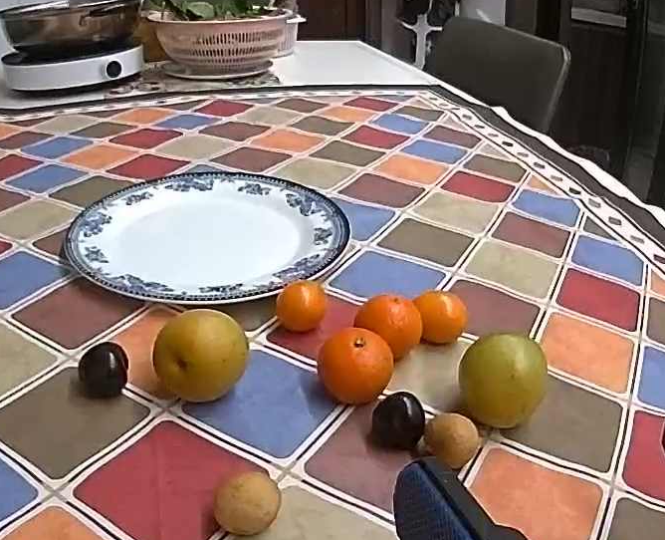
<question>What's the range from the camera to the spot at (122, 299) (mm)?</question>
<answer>The spot at (122, 299) sits about 389 mm away.</answer>
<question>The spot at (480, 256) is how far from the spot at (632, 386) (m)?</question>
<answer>They're about 0.168 m apart.</answer>
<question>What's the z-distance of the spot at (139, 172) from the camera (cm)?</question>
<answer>59.1 cm, roughly.</answer>
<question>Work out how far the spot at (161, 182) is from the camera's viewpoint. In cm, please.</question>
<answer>The depth is 53.5 cm.</answer>
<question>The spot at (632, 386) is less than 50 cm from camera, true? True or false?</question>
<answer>true</answer>
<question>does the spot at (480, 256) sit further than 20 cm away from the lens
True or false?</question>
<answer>true</answer>
